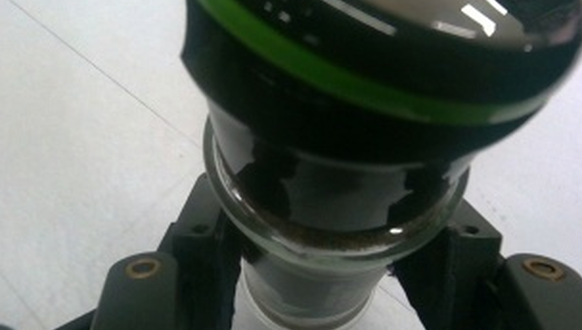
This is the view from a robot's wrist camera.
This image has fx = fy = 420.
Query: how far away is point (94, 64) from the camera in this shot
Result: It's 0.218 m away.
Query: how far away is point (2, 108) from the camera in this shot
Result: It's 0.203 m away.
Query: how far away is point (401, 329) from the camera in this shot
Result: It's 0.147 m away.
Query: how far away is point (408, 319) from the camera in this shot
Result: It's 0.149 m away.
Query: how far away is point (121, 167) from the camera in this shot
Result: It's 0.184 m away.
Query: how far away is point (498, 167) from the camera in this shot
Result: It's 0.181 m away.
